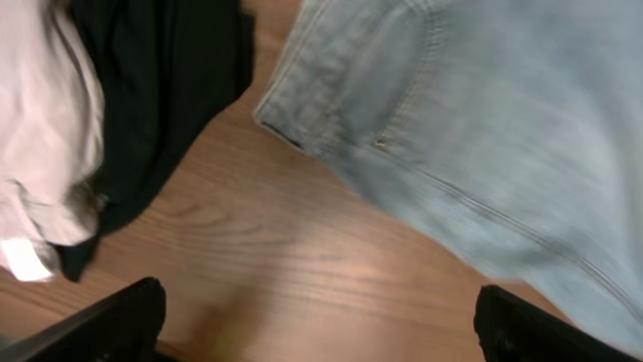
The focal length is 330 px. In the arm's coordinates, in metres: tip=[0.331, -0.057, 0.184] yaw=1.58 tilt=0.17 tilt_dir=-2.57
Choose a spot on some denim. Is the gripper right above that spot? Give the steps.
Denim: pixel (460, 101)
Where the gripper would land: (343, 154)
Gap right in the picture: about 0.088 m
Gap up in the picture: about 0.045 m
Picture right, in the arm's axes = (cos(yaw), sin(yaw)) = (cos(1.58), sin(1.58)) = (-0.009, 1.000)
Picture up, in the arm's axes = (-sin(yaw), cos(yaw)) = (-1.000, -0.009)
Move = gap right * picture right + gap up * picture up = 0.088 * (-0.009, 1.000) + 0.045 * (-1.000, -0.009) = (-0.046, 0.088) m
Target = tip + move = (0.331, -0.057) + (-0.046, 0.088) = (0.285, 0.031) m
Length of the move = sqrt((-0.046)^2 + 0.088^2) = 0.099 m
Lined up (within 0.02 m)? 0.099 >= 0.02, so no
